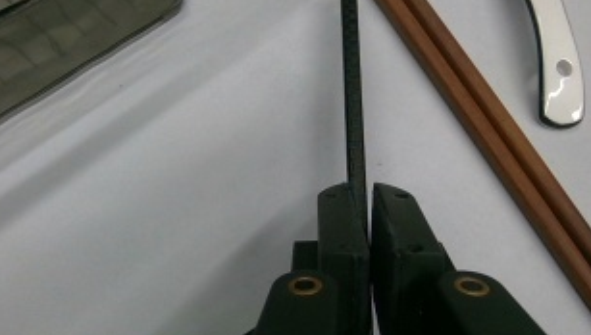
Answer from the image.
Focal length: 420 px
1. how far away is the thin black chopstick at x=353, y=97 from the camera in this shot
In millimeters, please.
121 millimeters
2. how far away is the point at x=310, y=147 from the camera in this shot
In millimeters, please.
143 millimeters
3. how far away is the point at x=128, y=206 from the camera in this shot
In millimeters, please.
132 millimeters
